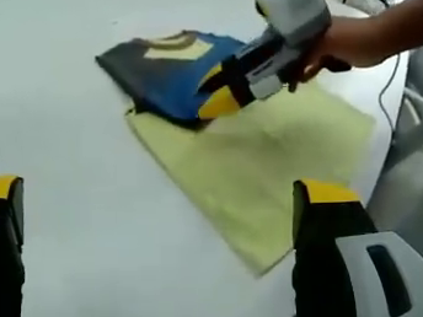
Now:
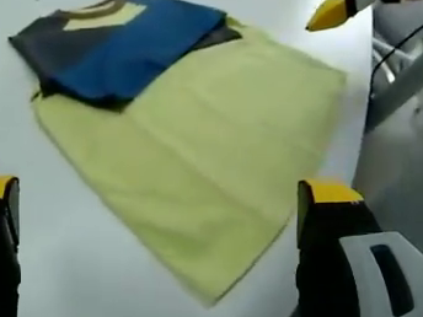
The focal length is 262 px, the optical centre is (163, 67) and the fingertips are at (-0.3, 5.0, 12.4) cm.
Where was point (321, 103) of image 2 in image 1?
[353, 141]
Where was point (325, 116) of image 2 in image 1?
[354, 151]
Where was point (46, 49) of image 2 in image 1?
[134, 72]
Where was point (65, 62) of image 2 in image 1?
[152, 85]
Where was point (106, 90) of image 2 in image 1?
[188, 113]
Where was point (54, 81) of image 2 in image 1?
[145, 101]
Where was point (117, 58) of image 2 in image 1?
[194, 87]
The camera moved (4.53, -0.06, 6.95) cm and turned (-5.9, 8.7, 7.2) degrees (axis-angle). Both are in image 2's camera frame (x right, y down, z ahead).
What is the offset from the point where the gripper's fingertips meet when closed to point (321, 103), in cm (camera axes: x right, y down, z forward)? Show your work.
Match in image 1: (353, 141)
Lens distortion: too large to triangulate
Estimated depth ≈ 27.8 cm
Right of the camera ≈ 19.5 cm
Down from the camera ≈ 4.5 cm
From the fingertips = (right, down, depth) - fingertips = (19.5, 4.5, 27.8) - (-0.3, 5.0, 12.4) = (19.8, -0.5, 15.4) cm
Between the fingers? no
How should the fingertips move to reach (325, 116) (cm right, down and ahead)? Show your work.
Match in image 1: (354, 151)
Lens distortion: too large to triangulate
Estimated depth ≈ 26.1 cm
Right of the camera ≈ 19.0 cm
Down from the camera ≈ 5.7 cm
From the fingertips = (right, down, depth) - fingertips = (19.0, 5.7, 26.1) - (-0.3, 5.0, 12.4) = (19.3, 0.7, 13.7) cm
Between the fingers? no
